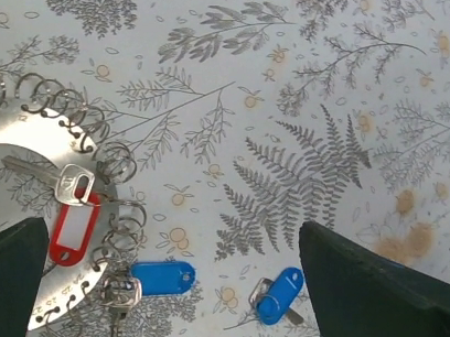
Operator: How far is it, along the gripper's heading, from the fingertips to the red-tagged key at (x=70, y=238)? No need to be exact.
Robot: 6 cm
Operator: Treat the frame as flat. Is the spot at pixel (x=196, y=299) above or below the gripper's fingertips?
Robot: below
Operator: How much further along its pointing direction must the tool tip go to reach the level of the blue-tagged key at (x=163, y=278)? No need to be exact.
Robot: 5 cm
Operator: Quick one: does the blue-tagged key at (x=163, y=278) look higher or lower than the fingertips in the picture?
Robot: lower
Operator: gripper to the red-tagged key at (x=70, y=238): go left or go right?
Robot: left
